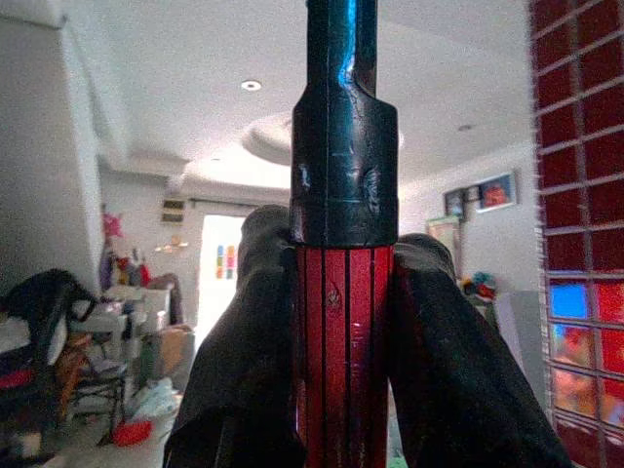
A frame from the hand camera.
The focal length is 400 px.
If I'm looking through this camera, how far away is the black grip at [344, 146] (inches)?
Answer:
3.0 inches.
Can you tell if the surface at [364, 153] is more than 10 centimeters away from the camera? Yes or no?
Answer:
No.
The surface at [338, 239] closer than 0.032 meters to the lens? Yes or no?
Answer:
No.
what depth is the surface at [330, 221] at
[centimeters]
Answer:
7.6 centimeters.
